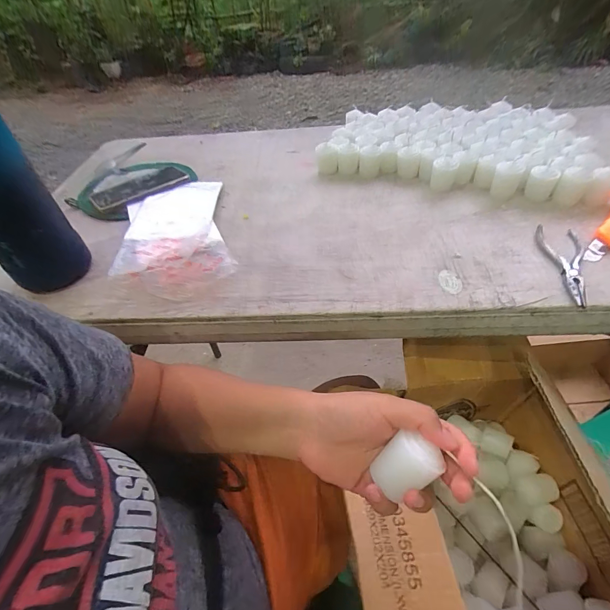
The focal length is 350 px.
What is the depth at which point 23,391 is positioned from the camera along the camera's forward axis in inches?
7.77

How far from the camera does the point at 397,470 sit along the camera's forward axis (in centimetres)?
23.5

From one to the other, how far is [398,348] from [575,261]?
0.237 m

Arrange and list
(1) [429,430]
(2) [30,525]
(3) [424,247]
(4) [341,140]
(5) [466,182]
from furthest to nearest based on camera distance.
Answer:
(4) [341,140] > (5) [466,182] > (3) [424,247] > (1) [429,430] > (2) [30,525]

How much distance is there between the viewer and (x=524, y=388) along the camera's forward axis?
1.626ft

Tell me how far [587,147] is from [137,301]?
0.700 meters

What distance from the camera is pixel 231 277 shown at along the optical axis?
0.440m

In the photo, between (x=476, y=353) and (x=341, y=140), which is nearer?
(x=476, y=353)

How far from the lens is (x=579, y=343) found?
3.525ft

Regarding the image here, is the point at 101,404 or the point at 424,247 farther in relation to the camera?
the point at 424,247

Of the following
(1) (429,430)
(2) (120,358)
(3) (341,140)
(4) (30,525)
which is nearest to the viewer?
(4) (30,525)

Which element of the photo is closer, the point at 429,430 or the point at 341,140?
the point at 429,430

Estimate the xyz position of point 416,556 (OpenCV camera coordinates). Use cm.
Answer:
(10.8, 24.3, 32.3)

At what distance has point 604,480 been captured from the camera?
1.210 ft

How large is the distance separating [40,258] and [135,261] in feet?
0.337

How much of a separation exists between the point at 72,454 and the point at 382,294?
32.9cm

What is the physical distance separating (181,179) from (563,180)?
61.1 cm

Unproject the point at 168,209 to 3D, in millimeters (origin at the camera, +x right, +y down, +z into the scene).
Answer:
(-213, -148, 553)

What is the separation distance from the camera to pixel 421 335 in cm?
41.6

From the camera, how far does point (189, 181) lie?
0.624m

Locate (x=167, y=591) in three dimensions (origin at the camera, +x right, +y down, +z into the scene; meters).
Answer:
(-0.099, 0.207, 0.241)

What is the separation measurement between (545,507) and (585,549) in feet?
0.184

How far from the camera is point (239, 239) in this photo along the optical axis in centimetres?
50.7
